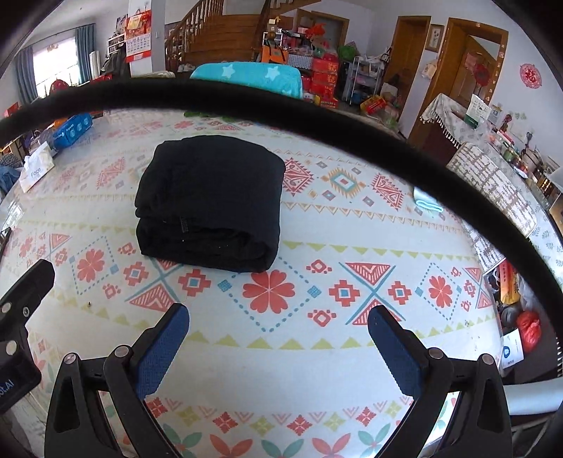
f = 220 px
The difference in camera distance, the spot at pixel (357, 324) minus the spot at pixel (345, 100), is -302.2 centimetres.
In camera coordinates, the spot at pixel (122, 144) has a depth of 40.4 centimetres.
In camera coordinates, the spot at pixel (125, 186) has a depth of 31.0 centimetres.
